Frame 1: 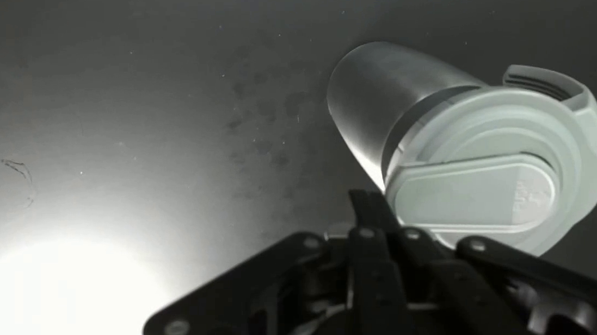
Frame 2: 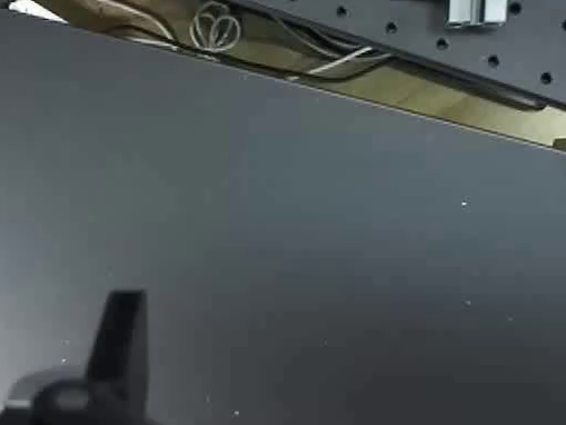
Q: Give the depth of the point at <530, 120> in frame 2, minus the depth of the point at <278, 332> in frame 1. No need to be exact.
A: 0.43 metres.
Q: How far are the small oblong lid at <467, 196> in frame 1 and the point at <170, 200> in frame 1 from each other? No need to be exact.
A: Roughly 0.34 metres.
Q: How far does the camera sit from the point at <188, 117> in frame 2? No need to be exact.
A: Roughly 0.51 metres.
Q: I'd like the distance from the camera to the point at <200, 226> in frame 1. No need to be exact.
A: Roughly 0.44 metres.
